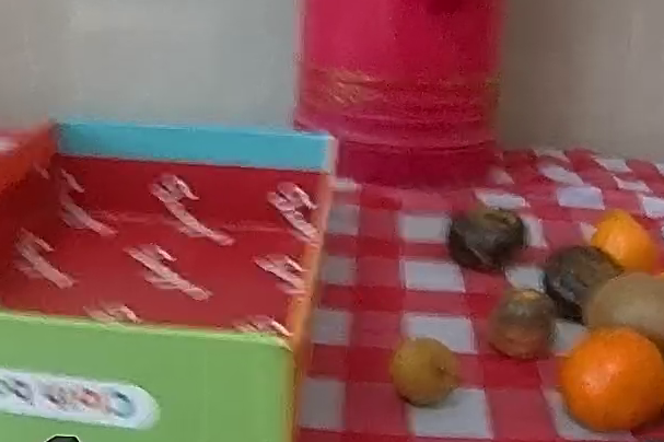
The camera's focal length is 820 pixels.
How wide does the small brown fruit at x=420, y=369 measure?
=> 0.027 m
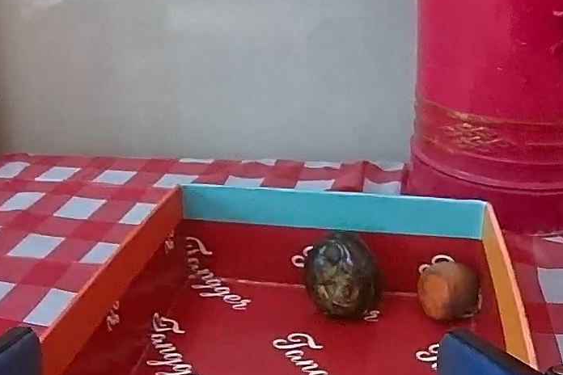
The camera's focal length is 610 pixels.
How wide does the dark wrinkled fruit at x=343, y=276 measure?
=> 0.038 m
